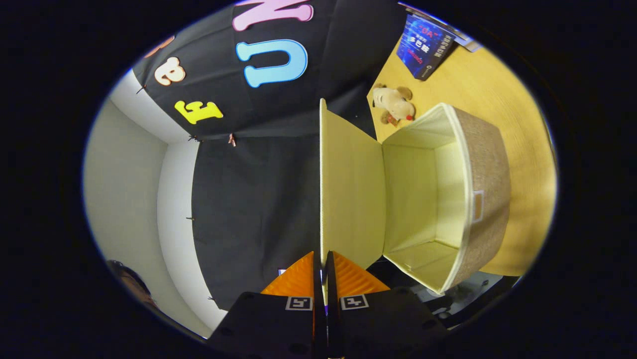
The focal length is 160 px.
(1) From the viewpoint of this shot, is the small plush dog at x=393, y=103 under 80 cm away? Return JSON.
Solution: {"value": true}
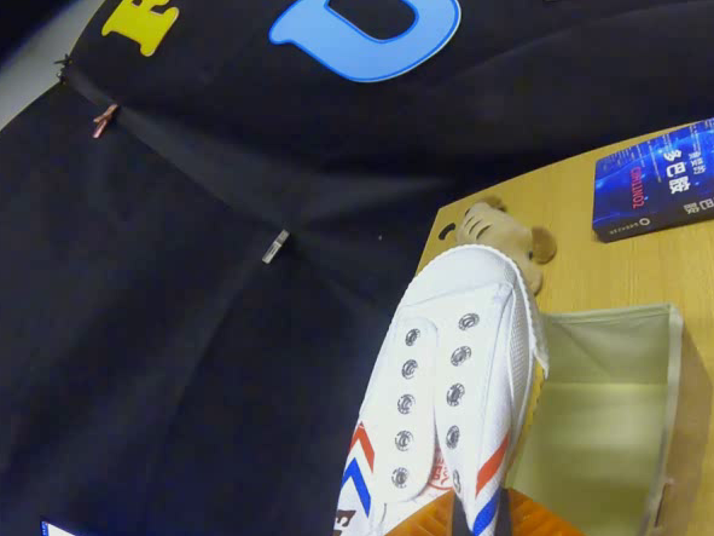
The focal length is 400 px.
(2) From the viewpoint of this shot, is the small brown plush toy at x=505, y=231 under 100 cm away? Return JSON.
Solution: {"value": true}
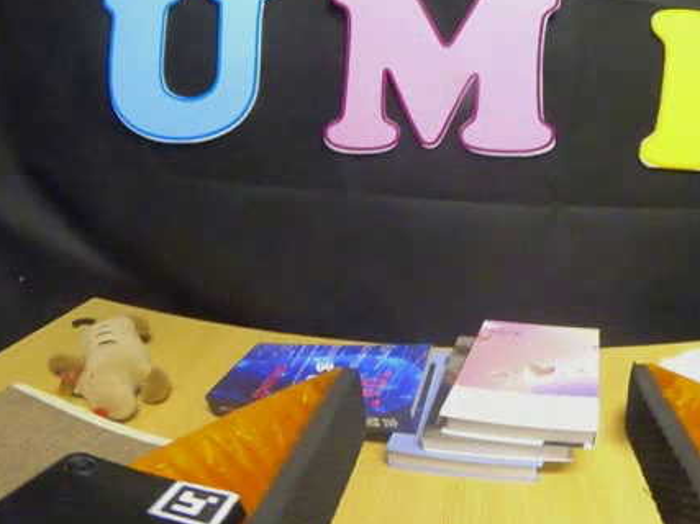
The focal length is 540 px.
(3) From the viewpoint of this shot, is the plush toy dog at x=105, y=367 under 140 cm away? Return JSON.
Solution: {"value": true}
